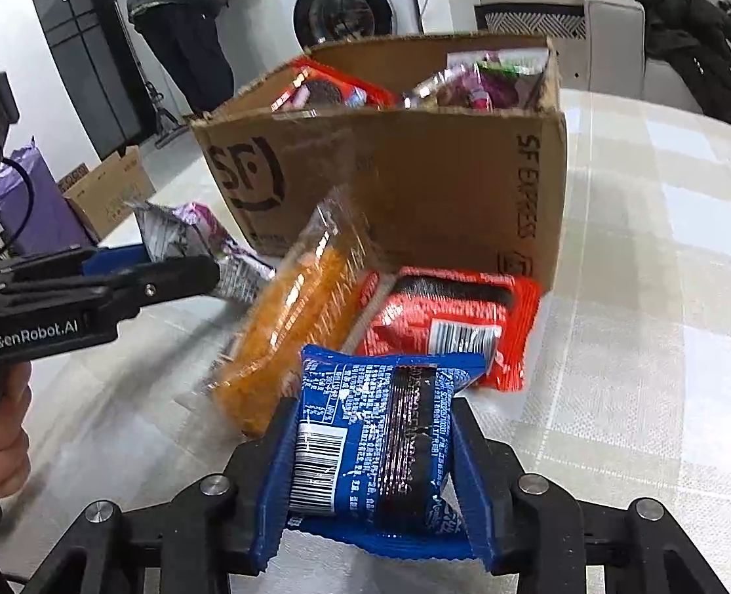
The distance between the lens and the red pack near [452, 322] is 17.4 centimetres.
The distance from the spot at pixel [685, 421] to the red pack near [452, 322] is 12.9 centimetres.
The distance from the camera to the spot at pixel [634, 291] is 20.1 centimetres.
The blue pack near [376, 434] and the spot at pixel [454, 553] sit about 3.9 centimetres from each other.
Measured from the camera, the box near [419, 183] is 19.1 centimetres away.
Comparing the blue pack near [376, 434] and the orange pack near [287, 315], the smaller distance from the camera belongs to the blue pack.
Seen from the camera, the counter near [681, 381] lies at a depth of 15.5 centimetres.
